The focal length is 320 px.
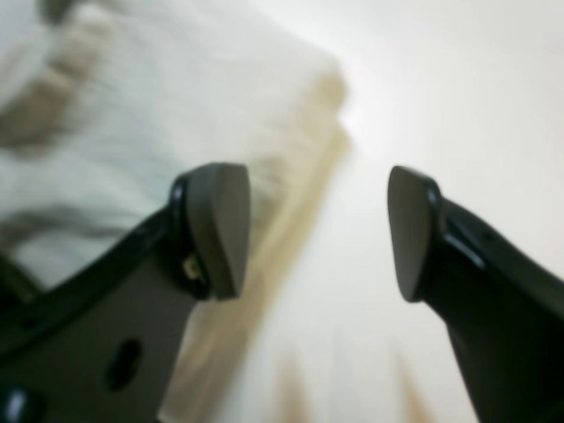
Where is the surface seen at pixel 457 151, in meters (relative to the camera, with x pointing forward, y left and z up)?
(0.193, -0.111, 0.038)

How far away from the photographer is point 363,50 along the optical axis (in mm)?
222

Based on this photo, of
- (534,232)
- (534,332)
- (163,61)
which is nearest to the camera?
(534,332)

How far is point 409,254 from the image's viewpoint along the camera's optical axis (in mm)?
88

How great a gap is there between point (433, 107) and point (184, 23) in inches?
7.51

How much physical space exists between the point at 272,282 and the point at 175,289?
0.108 meters

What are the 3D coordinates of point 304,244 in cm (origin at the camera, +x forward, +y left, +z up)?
(19.2, -1.4, -1.9)

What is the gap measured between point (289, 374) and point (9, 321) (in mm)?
147

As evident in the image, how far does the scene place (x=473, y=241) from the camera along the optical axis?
0.226 feet

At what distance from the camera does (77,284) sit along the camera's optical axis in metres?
0.068

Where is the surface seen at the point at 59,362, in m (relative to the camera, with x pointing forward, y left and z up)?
(0.055, 0.035, -0.024)

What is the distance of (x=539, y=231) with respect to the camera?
0.568 feet

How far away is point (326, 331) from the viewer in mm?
179

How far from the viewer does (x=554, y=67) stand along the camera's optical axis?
0.646 ft

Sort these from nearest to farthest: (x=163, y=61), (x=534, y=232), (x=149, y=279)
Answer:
(x=149, y=279), (x=534, y=232), (x=163, y=61)

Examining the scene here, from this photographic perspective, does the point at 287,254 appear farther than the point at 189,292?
Yes

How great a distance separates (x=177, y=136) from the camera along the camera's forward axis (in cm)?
21.6

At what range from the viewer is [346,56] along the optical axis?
222mm

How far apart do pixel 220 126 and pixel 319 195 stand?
0.080m

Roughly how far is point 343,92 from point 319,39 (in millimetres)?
47

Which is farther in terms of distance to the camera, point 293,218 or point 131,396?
point 293,218

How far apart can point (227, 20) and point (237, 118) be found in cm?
8.6

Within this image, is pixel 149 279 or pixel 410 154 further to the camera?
pixel 410 154
